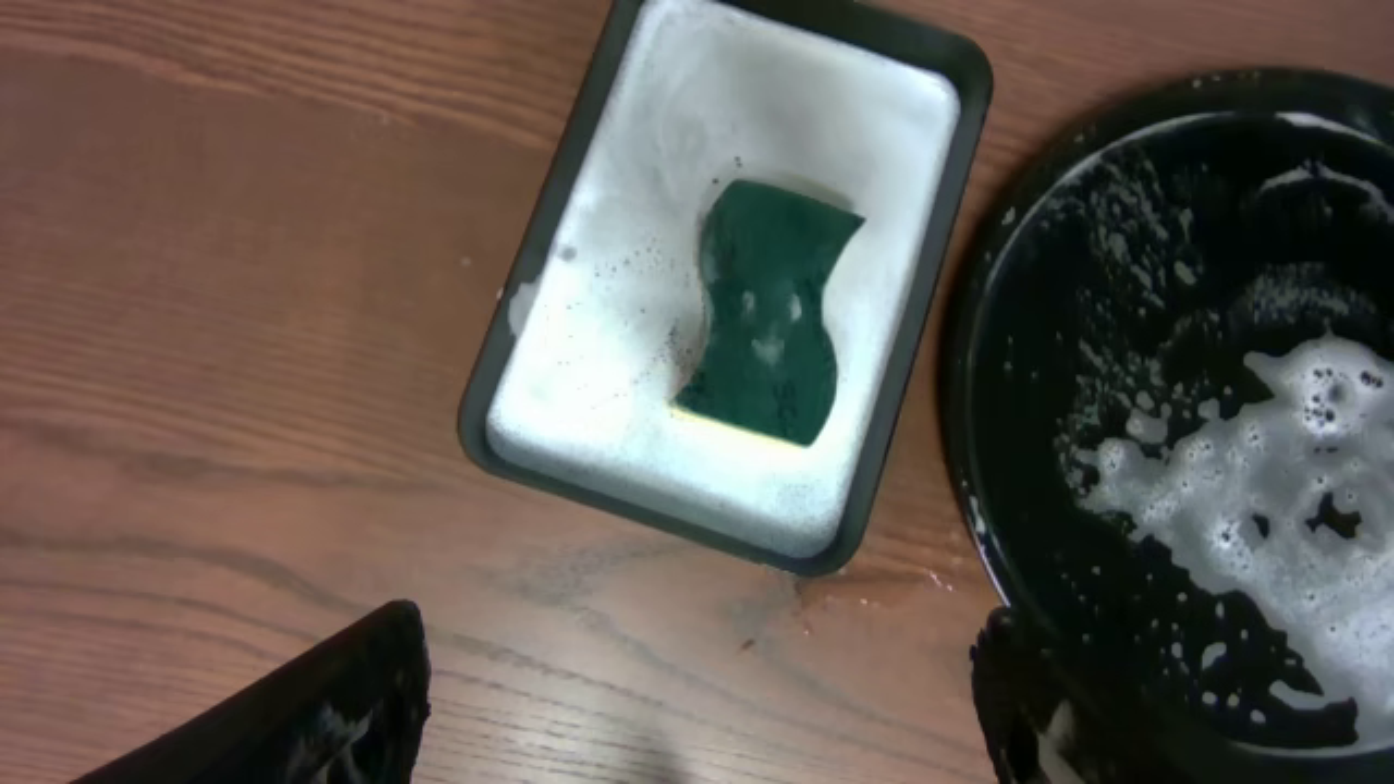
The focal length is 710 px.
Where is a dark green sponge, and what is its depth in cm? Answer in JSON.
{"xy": [763, 384], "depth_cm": 32.0}
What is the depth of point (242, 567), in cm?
33.9
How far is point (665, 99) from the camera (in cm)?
35.8
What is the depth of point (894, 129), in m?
0.367
